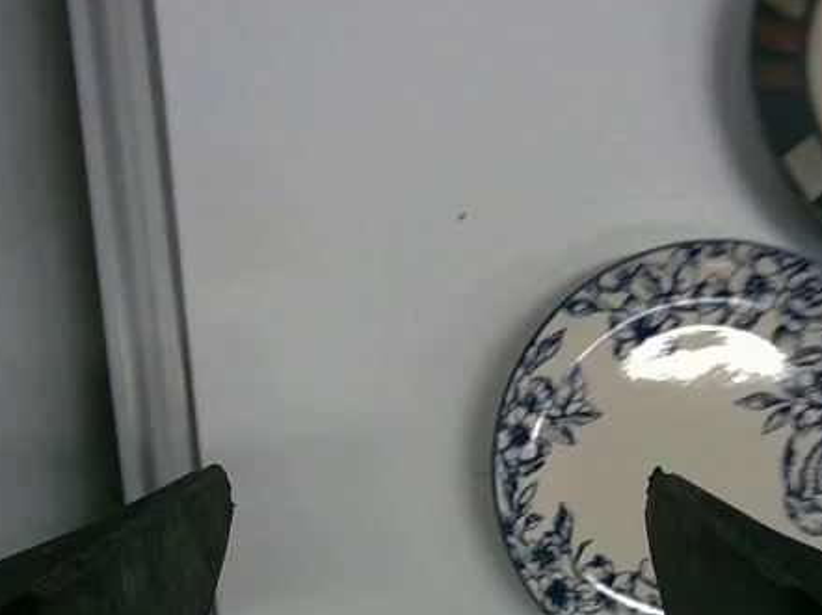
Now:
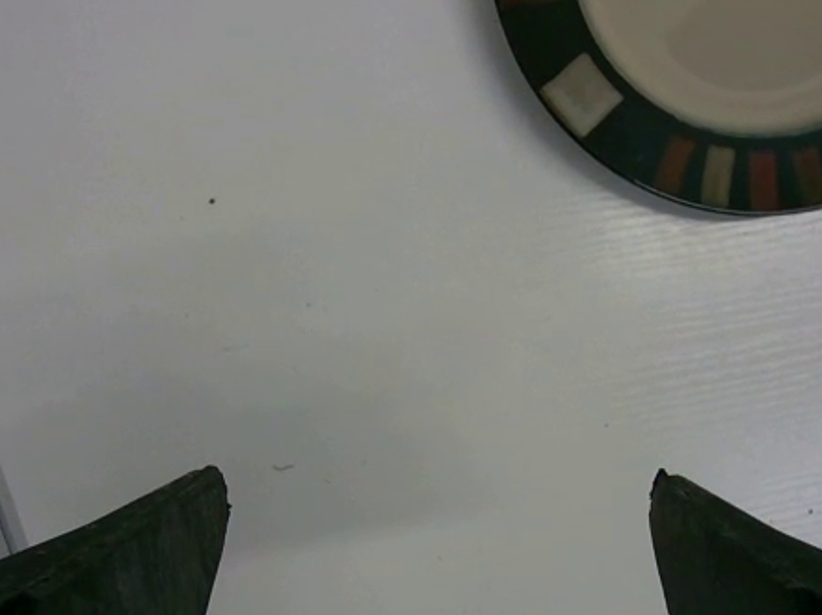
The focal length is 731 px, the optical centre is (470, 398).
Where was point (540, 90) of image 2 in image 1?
[781, 157]
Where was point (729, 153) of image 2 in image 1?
out of view
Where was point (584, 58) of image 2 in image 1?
[813, 139]
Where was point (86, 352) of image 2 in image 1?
[315, 336]
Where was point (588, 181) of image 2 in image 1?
[795, 241]
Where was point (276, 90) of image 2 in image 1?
[538, 127]
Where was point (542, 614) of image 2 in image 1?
out of view
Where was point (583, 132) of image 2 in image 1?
[813, 195]
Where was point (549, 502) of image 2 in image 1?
hidden
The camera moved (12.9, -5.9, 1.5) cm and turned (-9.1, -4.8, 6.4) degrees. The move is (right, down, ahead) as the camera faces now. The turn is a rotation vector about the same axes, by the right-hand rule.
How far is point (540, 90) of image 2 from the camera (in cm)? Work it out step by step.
Match in image 1: (781, 157)
Lens distortion: small
With the camera's turn undone = (781, 157) rotated by (9.1, 4.8, -6.4) degrees = (843, -35)
Shift in x = 843 - 540 = 303 px
Pixels from centre = 843 - 470 = 373 px
Depth = (focal length · move right - pixels from centre · move ahead) / shift = (731 · 12.9 - 373 · 1.5) / 303 = (9429.9 - 559.5) / 303 = 8870.4 / 303 = 29.3 cm
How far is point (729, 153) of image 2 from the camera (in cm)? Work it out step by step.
Match in image 1: out of view, so can't triangulate
Depth ≈ 30.0 cm
